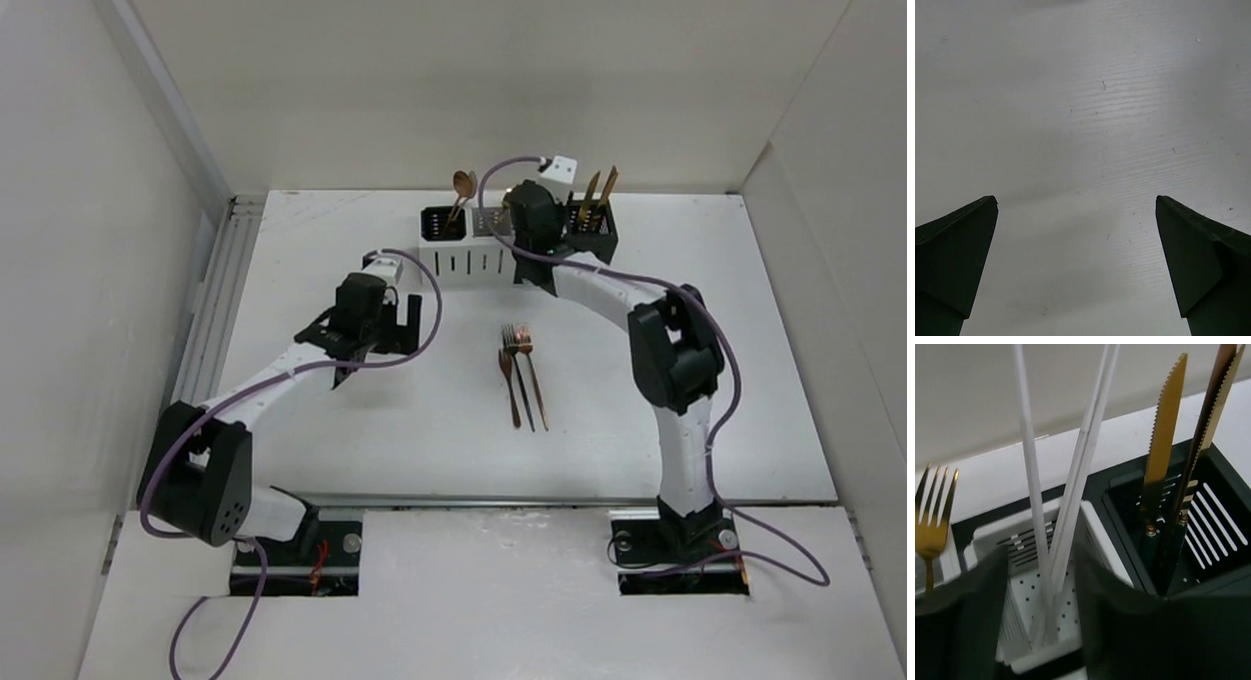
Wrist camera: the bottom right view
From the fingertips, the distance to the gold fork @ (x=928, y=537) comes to 6.8 centimeters.
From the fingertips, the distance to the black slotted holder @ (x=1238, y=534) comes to 13.1 centimeters.
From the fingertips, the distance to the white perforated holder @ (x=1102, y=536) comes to 4.0 centimeters.
